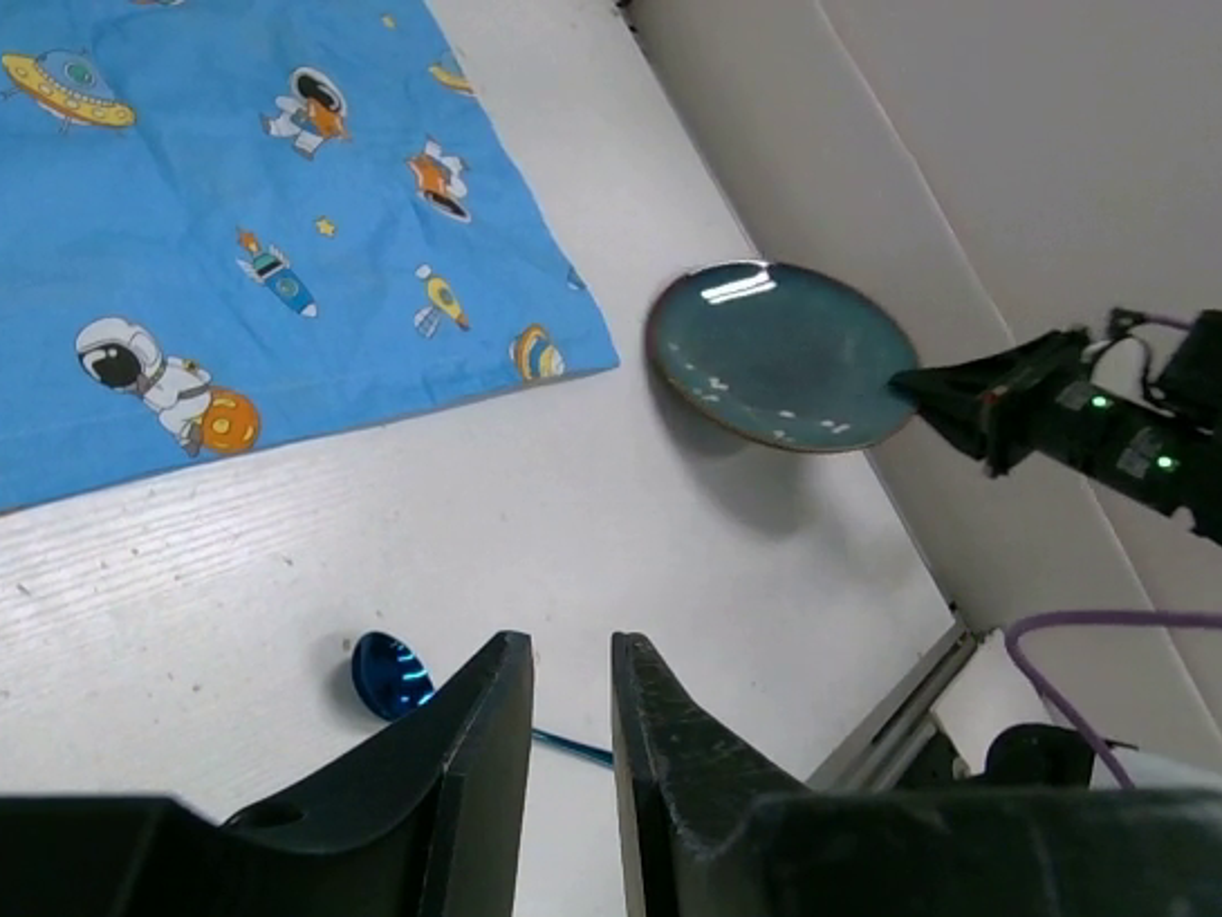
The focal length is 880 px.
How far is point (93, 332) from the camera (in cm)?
38.3
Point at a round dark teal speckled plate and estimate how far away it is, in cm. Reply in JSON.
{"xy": [776, 348], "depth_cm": 68.6}
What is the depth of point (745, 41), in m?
0.85
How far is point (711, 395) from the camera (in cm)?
63.4
